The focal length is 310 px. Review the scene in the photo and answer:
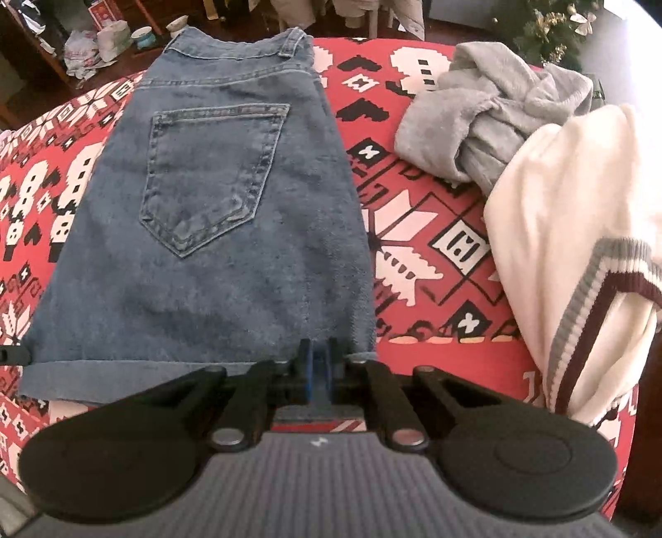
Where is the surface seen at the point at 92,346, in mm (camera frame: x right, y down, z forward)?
(-179, 57, 187)

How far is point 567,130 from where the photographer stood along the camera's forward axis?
0.139 metres

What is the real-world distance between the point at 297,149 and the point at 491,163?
138 mm

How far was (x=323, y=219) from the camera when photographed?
0.196 meters

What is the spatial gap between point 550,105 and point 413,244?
155 mm

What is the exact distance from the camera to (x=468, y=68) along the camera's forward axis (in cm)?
19.8

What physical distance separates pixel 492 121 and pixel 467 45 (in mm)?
90

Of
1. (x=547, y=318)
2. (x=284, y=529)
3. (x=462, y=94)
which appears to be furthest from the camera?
(x=462, y=94)

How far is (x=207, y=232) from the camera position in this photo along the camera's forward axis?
0.667ft

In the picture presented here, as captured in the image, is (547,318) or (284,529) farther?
(547,318)

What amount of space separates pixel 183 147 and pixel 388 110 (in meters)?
0.175

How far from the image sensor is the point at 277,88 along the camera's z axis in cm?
21.8

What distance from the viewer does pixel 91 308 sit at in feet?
0.636

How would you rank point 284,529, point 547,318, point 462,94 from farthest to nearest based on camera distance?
point 462,94
point 547,318
point 284,529

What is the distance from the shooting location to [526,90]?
161 millimetres

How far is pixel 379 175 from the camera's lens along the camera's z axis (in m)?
0.218

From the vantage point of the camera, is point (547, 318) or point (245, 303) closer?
point (547, 318)

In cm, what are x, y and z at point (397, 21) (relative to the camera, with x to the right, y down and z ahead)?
(33.2, -109.9, 97.7)

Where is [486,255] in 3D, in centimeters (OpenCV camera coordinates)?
(11.6, -1.3, 19.5)

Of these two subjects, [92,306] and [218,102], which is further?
[218,102]

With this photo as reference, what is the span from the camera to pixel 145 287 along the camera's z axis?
0.196 metres

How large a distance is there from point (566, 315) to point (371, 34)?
105.8cm

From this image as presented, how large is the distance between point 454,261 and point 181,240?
7.52 inches
